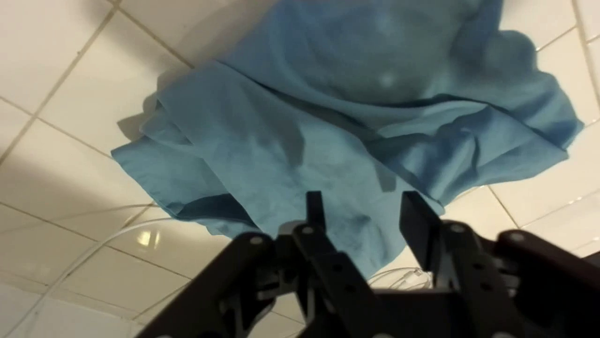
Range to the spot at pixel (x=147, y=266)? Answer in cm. 39.0 centimeters
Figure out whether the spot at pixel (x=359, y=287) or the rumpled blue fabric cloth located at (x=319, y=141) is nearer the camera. The spot at pixel (x=359, y=287)
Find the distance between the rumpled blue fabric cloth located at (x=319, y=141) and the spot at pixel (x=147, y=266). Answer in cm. 27.0 centimeters
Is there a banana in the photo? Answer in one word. No
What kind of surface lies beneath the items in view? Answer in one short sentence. It is a surface of pale, glossy tiles.
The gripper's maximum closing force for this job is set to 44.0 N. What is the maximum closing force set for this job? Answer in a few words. 44.0 N
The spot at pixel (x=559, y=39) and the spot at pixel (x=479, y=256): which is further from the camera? The spot at pixel (x=559, y=39)
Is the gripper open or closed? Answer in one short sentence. The gripper is open.
